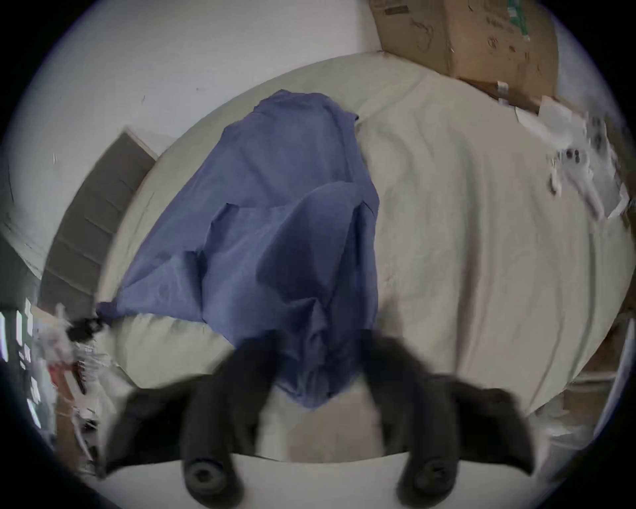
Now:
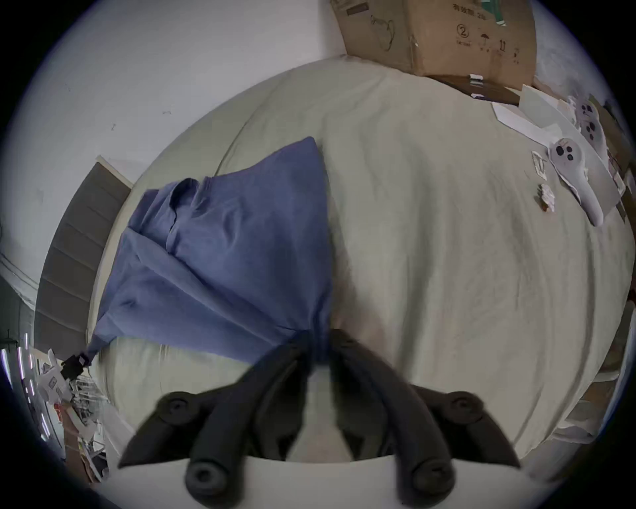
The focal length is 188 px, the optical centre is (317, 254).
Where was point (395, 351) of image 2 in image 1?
[463, 262]
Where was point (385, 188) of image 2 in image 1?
[441, 157]
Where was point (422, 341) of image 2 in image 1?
[480, 257]
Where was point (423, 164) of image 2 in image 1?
[466, 147]
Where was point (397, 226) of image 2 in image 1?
[453, 182]
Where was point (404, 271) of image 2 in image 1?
[462, 210]
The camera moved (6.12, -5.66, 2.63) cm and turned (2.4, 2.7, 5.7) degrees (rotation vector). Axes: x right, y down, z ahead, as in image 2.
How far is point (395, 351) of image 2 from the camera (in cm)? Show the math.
Match in image 1: (463, 262)
Lens distortion: too large to triangulate
Depth ~ 9.6 cm
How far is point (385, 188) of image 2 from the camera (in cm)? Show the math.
Match in image 1: (441, 157)
Lens distortion: too large to triangulate
Depth ~ 14.4 cm
